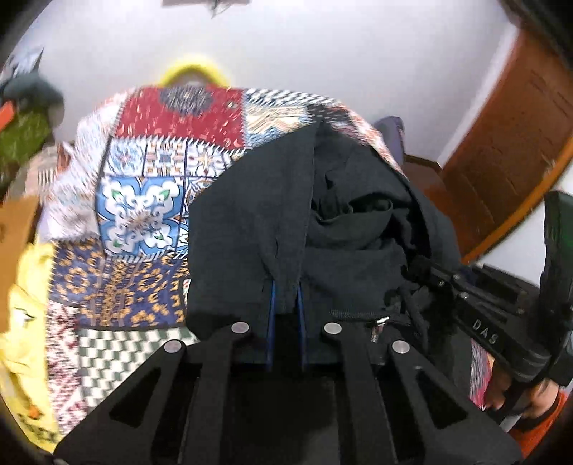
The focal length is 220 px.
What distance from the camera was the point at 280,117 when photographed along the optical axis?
0.43 metres

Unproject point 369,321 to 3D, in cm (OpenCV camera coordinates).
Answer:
(4.7, 5.3, 11.3)

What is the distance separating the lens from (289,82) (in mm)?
997

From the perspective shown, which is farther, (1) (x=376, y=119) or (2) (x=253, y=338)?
(1) (x=376, y=119)

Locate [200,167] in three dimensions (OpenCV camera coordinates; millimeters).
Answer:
(-134, -98, 313)

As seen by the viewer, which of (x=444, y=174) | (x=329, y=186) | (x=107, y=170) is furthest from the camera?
(x=444, y=174)

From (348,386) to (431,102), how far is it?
1810 millimetres

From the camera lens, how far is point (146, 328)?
0.654 feet

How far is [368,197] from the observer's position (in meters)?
0.17

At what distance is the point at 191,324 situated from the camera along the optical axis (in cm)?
11.0

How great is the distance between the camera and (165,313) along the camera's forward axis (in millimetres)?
205

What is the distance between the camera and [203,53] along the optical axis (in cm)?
75.4

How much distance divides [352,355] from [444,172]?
2223mm

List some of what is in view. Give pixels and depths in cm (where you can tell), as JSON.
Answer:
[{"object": "wooden door", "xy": [501, 143]}, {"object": "patchwork quilt", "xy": [143, 215], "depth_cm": 25.7}, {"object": "yellow garment", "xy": [25, 322]}, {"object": "black zip hoodie", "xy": [251, 200], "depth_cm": 15.4}]

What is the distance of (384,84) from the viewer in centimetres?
104.6

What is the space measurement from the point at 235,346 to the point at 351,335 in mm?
42

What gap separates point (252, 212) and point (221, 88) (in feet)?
1.32

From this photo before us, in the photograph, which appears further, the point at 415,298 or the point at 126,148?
the point at 126,148
